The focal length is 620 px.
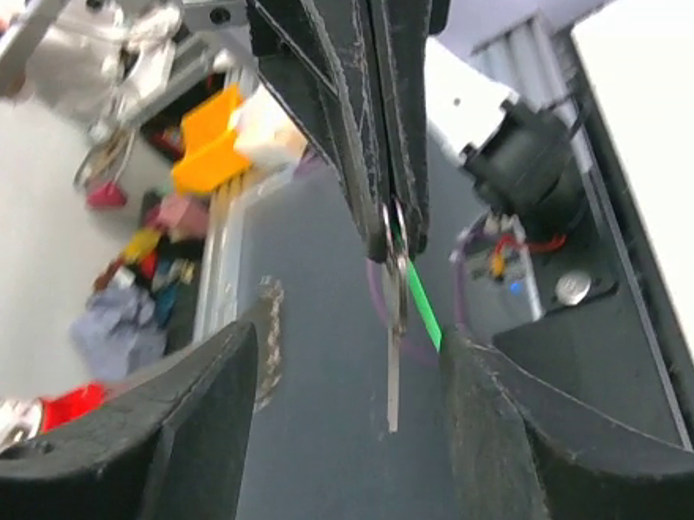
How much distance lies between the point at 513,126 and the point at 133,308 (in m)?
2.17

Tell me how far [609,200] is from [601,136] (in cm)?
7.9

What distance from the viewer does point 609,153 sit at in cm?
60.3

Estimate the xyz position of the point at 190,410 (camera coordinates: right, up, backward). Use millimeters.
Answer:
(-23, -22, -91)

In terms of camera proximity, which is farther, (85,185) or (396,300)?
(85,185)

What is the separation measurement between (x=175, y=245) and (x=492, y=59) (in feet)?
6.84

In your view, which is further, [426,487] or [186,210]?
[186,210]

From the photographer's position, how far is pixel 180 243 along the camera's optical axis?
2640 mm

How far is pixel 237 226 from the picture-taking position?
975 millimetres

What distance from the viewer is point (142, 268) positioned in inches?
100.83

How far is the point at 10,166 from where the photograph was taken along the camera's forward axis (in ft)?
8.43

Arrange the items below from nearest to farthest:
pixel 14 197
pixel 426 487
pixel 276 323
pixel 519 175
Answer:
pixel 519 175 < pixel 426 487 < pixel 276 323 < pixel 14 197

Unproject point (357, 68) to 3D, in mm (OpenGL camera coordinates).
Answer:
(2, 41, -134)

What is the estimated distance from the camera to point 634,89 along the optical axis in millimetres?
615

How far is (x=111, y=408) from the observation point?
0.303 ft

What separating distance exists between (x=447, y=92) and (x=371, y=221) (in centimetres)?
37.8

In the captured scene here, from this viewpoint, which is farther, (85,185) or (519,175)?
(85,185)

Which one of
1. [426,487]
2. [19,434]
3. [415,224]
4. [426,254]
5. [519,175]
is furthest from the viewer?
[19,434]

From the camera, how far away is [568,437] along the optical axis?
0.08 m

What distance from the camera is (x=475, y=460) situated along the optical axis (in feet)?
0.35

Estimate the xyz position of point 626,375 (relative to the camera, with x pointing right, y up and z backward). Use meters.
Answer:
(0.226, -0.093, -0.495)

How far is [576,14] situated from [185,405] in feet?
2.59

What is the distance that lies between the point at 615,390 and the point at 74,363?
2.31 m
